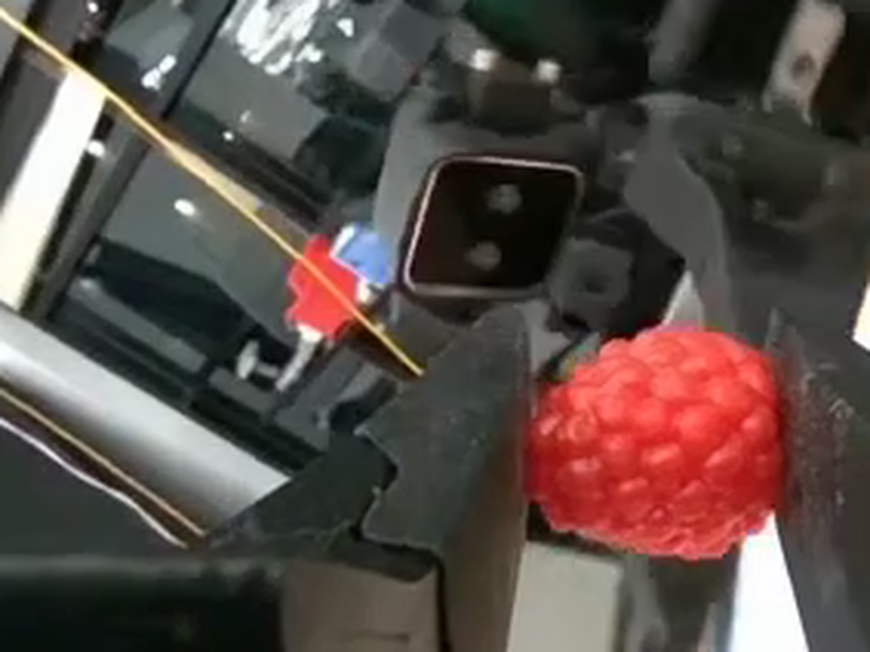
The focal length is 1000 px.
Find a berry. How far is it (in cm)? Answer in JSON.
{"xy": [656, 432], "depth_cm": 8.9}
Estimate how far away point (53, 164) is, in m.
4.15
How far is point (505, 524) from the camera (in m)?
0.08
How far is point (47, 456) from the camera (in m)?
4.23
